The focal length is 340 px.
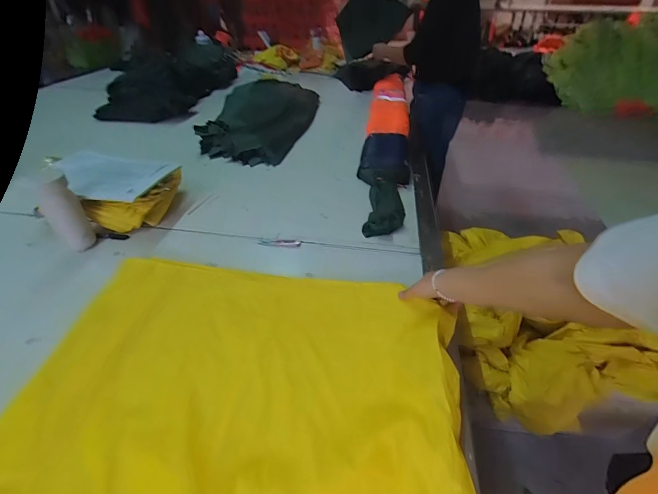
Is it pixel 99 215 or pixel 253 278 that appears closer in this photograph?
pixel 253 278

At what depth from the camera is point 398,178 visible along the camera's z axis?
1048 mm

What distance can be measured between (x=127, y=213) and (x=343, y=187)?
1.990ft

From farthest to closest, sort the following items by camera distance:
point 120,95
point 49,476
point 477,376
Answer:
point 120,95 → point 477,376 → point 49,476

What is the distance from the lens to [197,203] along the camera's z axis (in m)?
1.03

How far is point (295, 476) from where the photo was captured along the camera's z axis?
42.7 cm

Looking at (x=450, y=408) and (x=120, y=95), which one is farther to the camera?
(x=120, y=95)

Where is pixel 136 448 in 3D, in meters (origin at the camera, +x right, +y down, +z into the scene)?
(-0.255, 0.266, 0.456)

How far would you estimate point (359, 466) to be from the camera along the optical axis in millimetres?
431

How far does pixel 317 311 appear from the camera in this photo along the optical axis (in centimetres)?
64.9

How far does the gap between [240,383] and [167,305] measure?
224 mm

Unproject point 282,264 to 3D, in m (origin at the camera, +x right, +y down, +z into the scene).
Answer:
(-0.107, 0.041, 0.792)

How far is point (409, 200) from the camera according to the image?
96.7 centimetres

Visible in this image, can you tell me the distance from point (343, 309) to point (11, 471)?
498mm

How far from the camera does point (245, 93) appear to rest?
143.5 cm

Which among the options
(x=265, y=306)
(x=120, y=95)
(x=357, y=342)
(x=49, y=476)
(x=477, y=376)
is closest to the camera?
(x=49, y=476)

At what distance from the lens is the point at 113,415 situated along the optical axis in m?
0.49

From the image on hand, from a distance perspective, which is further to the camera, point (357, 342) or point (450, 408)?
point (357, 342)

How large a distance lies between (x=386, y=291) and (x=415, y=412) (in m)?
0.24

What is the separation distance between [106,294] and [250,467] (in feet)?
1.38

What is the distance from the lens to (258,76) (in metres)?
2.18

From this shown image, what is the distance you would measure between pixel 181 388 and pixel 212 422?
0.08 metres

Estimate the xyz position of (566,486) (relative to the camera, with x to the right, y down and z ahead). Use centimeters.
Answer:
(68.8, 69.3, 99.7)
